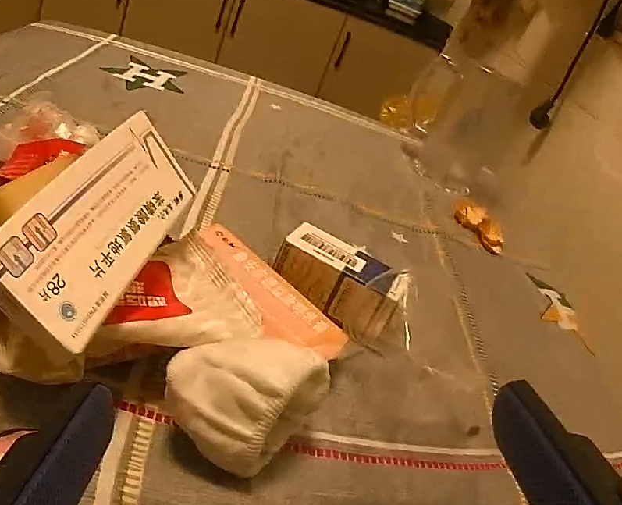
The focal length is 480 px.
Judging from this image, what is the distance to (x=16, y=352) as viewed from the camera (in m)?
0.166

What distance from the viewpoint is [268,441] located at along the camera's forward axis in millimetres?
190

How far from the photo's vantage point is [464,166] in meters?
0.544

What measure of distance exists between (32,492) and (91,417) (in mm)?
27

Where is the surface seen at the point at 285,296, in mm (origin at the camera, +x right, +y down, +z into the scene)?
(-14, 24, 259)

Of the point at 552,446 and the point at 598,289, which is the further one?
the point at 598,289

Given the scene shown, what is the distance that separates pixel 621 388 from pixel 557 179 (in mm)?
366

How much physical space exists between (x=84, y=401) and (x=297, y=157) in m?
0.393

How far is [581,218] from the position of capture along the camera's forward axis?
618 millimetres

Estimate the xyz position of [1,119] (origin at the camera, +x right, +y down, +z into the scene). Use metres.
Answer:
(-0.258, -0.110, 0.328)

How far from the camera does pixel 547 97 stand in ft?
2.537

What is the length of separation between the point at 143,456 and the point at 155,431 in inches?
0.60

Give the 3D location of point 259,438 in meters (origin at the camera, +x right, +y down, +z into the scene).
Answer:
(-0.019, 0.070, 0.170)

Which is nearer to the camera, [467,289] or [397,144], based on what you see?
[467,289]

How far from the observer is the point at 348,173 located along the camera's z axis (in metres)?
0.471

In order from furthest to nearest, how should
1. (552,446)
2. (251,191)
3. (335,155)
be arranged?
(335,155)
(251,191)
(552,446)

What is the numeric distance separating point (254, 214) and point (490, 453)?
0.763ft

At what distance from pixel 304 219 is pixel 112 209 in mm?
208

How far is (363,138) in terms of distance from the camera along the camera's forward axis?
0.576 metres

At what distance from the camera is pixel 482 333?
0.341m

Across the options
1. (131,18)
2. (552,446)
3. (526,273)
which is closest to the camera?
(552,446)

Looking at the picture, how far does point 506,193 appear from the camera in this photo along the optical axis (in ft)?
2.018
